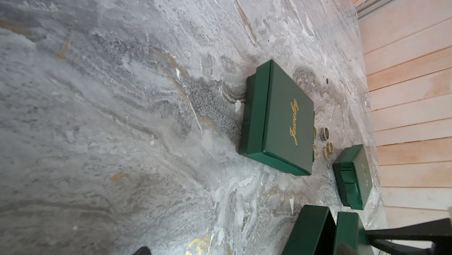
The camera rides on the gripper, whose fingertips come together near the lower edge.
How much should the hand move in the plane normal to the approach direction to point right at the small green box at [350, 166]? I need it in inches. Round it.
right: 7 inches, then down: 3 inches
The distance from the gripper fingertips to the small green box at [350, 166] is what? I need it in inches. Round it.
about 11 inches
